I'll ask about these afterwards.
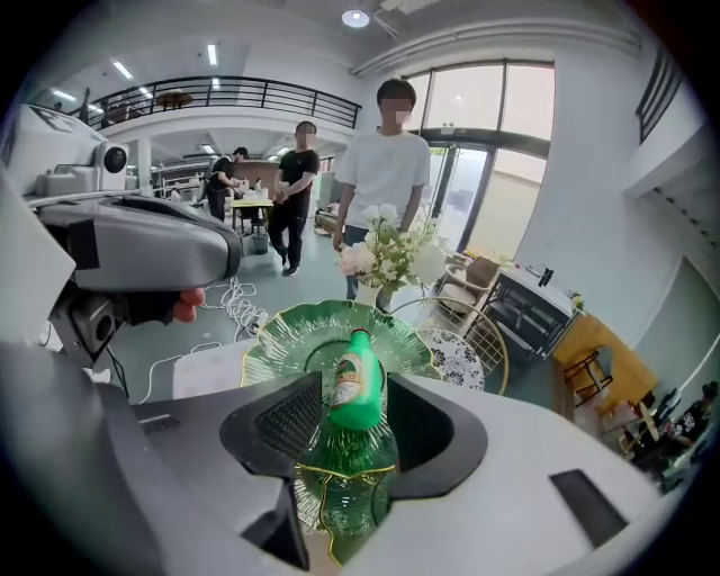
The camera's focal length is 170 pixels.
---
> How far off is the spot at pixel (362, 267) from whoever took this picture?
1.1ft.
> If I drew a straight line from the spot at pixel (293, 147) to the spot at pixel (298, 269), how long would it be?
15.5ft.
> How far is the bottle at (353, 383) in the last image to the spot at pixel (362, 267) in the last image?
0.8ft.
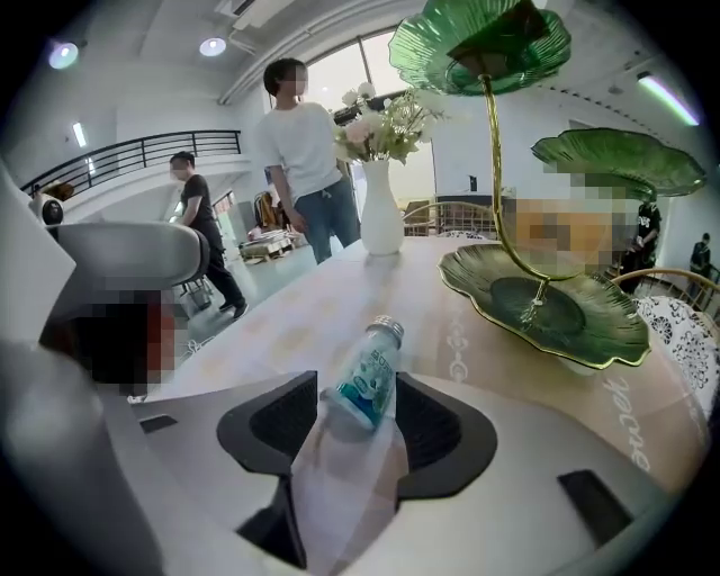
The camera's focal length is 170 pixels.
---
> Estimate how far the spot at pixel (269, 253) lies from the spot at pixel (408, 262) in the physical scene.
11.4ft.
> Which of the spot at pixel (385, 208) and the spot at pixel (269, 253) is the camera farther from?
The spot at pixel (269, 253).
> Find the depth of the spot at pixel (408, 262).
1.1ft.
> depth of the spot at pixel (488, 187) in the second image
6.7ft.
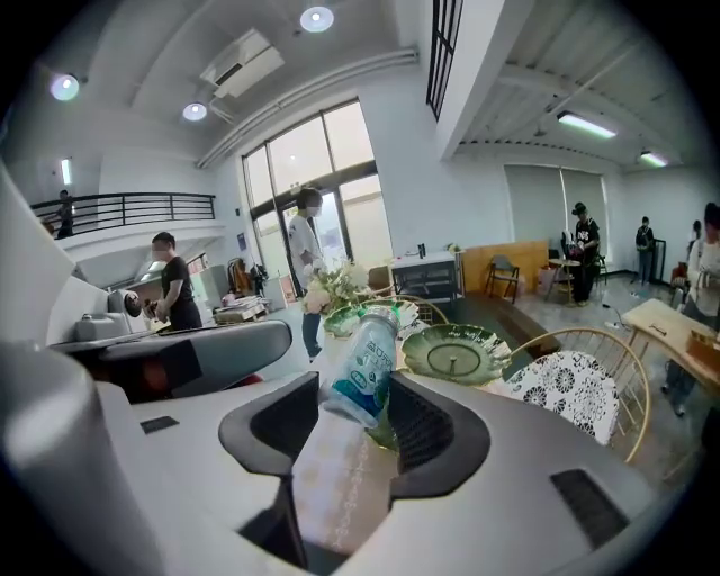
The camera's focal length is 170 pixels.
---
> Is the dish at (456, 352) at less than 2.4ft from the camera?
Yes.
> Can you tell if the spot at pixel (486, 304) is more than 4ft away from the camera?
Yes.
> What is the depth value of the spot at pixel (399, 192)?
9.3ft.
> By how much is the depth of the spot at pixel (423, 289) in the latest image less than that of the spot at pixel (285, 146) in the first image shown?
6.7ft.
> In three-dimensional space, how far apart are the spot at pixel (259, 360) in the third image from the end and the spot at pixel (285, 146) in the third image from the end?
20.6ft.
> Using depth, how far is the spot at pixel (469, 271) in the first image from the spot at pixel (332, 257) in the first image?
6.8ft.
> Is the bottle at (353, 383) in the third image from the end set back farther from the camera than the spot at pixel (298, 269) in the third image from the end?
No.
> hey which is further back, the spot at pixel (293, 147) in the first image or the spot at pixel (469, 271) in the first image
The spot at pixel (293, 147) in the first image.
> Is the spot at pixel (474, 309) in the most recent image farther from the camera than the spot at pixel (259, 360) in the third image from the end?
Yes.
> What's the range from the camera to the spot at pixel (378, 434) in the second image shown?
0.3ft.
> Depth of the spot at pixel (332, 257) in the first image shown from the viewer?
9.1ft.
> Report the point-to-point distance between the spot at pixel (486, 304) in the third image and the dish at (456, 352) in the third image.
8.9ft.
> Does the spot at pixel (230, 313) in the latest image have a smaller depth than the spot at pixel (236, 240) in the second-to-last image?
Yes.
